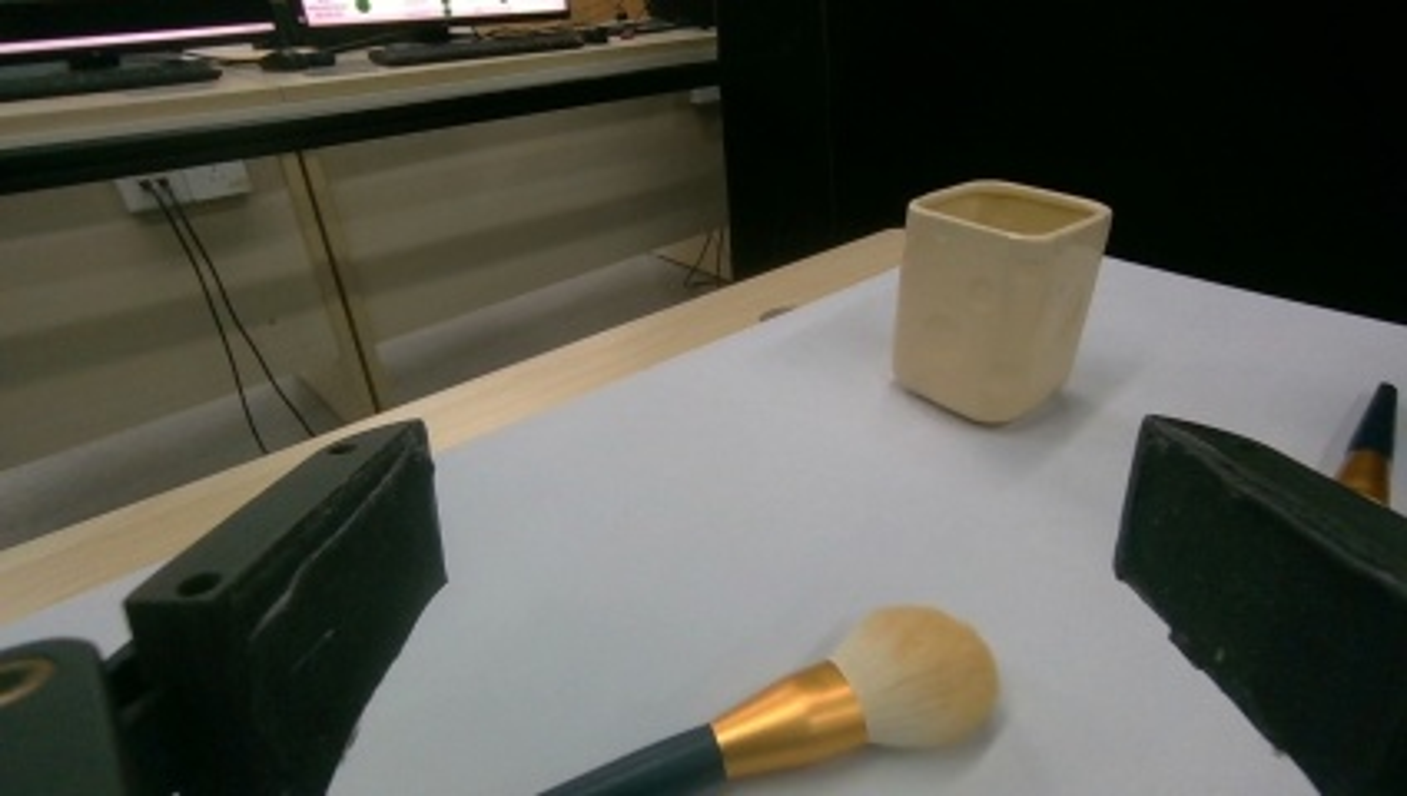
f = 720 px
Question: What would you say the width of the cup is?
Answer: 9.8 centimetres.

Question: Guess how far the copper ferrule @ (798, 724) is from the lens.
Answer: 22.3 centimetres.

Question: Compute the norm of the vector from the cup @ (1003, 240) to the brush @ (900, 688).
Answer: 21.3 centimetres.

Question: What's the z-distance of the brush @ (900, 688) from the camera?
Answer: 22.3 centimetres.

